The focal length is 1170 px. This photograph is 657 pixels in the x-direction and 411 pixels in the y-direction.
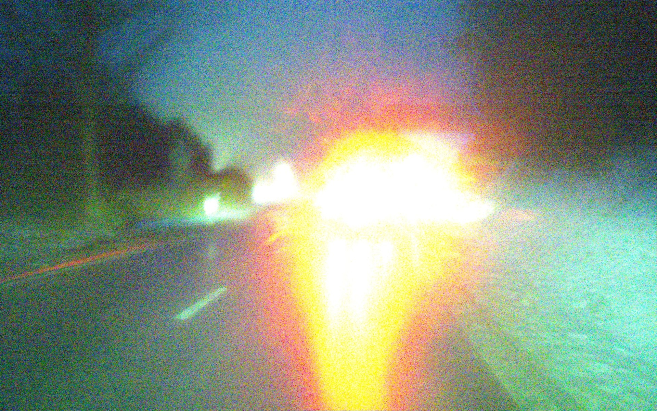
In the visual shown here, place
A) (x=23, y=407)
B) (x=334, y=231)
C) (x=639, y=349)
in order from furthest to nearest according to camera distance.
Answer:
1. (x=334, y=231)
2. (x=639, y=349)
3. (x=23, y=407)

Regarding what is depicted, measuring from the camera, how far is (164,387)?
871 cm

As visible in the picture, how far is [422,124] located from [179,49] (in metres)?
38.8

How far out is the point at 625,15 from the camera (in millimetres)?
28408

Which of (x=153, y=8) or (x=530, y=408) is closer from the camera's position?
(x=530, y=408)

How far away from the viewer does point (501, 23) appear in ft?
143

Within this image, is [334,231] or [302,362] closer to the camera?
[302,362]

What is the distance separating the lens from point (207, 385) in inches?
348

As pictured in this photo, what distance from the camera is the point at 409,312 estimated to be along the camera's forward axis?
550 inches

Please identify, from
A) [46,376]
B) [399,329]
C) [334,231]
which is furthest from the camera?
[334,231]

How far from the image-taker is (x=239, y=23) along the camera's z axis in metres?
33.4

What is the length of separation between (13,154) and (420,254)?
144 ft

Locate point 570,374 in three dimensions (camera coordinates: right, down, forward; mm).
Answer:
(1851, 1302, 8875)

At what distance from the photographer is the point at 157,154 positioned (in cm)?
7553

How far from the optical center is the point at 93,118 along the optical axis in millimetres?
31482

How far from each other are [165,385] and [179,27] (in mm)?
25713

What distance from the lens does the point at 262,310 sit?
1411 centimetres

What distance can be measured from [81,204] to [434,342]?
21.9m

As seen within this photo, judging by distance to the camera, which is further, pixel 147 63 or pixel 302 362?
pixel 147 63

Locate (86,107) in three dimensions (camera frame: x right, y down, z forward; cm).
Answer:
(-675, -263, 3297)

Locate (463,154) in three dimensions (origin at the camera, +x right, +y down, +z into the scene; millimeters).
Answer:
(7694, -2588, 65661)

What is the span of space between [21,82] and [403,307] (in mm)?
19509

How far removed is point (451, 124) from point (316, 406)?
58361 mm
